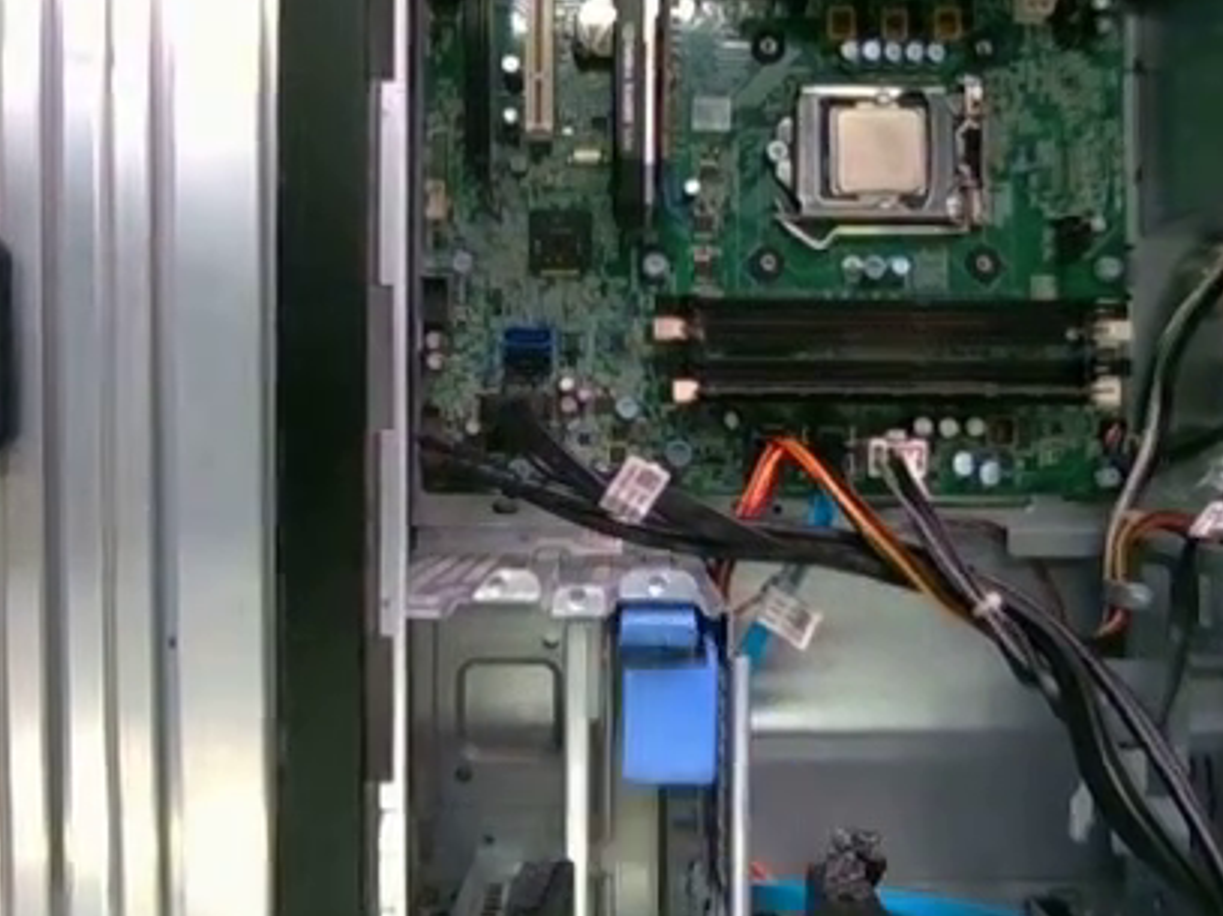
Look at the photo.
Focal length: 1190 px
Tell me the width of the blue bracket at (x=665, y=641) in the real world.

22 millimetres

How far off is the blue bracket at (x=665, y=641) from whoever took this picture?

264 millimetres

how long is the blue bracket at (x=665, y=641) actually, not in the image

41 millimetres

